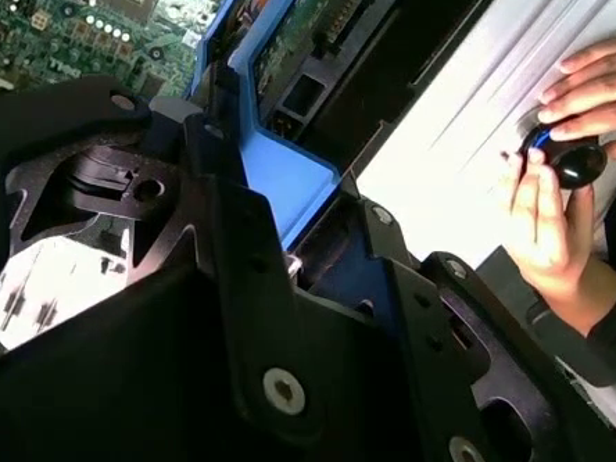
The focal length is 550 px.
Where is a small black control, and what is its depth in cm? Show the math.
Pixel: (575, 164)
Endpoints: (534, 126), (597, 177)
Apparent size = sqrt((597 - 534)^2 + (177 - 126)^2) = 81 px
Real size: about 6.3 cm
Depth = focal length * real size / apparent size = 550 * 6.3 / 81 = 42.8 cm
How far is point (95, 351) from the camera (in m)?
0.067
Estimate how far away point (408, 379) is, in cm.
7.9
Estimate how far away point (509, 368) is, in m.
0.102
